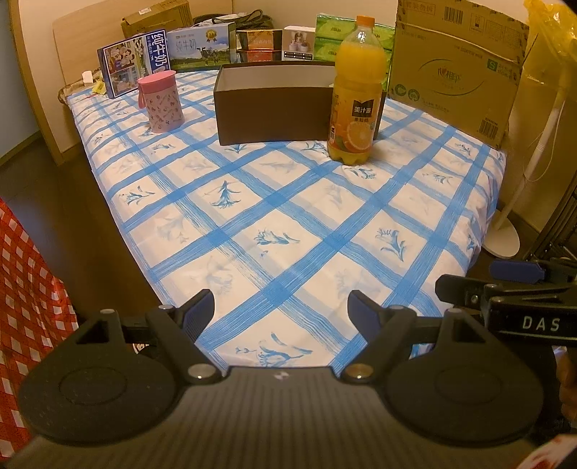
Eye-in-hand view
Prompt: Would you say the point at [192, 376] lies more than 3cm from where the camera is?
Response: Yes

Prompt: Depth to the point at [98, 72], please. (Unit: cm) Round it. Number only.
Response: 113

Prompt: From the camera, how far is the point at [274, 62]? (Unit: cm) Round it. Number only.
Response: 61

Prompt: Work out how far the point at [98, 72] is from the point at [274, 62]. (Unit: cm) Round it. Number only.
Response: 130

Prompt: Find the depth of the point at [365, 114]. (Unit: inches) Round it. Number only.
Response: 16

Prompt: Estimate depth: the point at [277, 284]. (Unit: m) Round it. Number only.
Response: 0.31

